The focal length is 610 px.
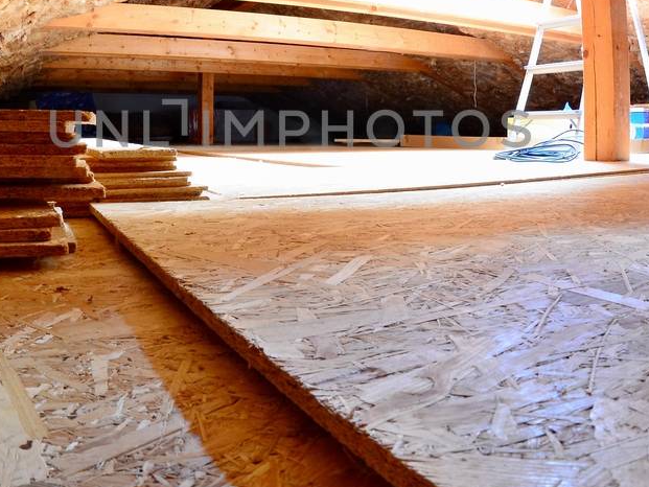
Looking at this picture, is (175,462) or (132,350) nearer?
(175,462)

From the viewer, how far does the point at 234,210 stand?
197cm

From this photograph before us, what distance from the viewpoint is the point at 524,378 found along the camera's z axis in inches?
28.5

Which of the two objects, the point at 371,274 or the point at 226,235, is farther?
the point at 226,235

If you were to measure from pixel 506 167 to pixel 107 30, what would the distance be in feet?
12.1

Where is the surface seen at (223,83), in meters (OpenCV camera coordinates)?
(-1.61, -2.55, 9.19)

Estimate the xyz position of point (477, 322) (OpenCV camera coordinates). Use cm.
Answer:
(20, 10, 90)

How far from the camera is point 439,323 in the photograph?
893 millimetres

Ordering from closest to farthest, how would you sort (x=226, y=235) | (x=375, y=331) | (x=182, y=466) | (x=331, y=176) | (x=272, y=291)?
(x=182, y=466)
(x=375, y=331)
(x=272, y=291)
(x=226, y=235)
(x=331, y=176)

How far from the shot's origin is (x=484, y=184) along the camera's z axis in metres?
2.74

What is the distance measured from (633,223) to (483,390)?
120 centimetres

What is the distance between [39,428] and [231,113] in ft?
30.4

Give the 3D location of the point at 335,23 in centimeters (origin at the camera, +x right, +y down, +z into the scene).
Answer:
(10, -230, 603)

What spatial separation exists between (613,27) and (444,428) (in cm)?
392

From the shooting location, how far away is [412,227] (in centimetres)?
165

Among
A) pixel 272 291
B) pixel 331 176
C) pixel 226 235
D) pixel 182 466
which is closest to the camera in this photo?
pixel 182 466

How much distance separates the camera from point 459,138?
734cm

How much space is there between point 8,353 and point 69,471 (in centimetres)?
34

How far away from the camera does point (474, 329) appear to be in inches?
34.2

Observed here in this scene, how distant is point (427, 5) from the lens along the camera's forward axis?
183 inches

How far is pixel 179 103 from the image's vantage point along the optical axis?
29.9 ft

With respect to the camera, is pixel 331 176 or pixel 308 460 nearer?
pixel 308 460

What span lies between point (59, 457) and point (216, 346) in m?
0.33
